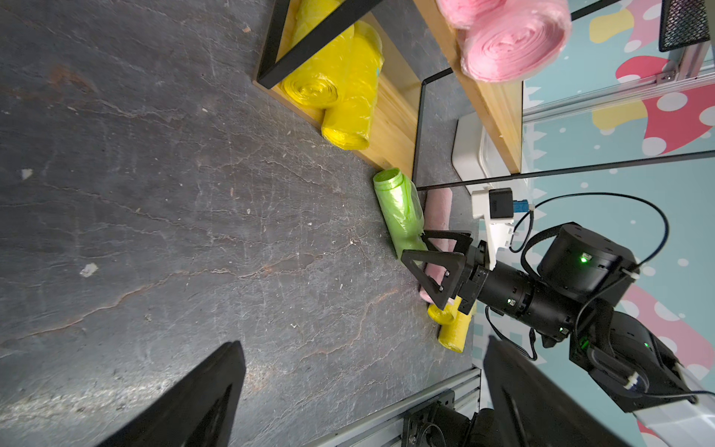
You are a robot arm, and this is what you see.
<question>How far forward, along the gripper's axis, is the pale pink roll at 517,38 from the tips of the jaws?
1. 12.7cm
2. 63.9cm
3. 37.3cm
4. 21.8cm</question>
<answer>1</answer>
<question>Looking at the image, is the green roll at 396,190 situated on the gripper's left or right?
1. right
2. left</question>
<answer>1</answer>
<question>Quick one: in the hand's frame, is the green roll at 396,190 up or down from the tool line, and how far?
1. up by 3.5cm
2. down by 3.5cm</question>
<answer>2</answer>
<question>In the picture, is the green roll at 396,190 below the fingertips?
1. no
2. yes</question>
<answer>1</answer>
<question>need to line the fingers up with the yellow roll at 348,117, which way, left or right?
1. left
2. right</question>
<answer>1</answer>
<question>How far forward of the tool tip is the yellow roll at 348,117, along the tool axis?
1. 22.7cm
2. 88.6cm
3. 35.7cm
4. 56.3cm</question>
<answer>1</answer>
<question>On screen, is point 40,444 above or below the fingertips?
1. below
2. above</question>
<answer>1</answer>
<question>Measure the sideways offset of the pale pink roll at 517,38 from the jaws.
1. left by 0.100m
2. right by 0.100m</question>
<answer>2</answer>
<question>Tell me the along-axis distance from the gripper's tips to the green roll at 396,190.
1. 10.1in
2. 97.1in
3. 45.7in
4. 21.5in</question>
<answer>1</answer>
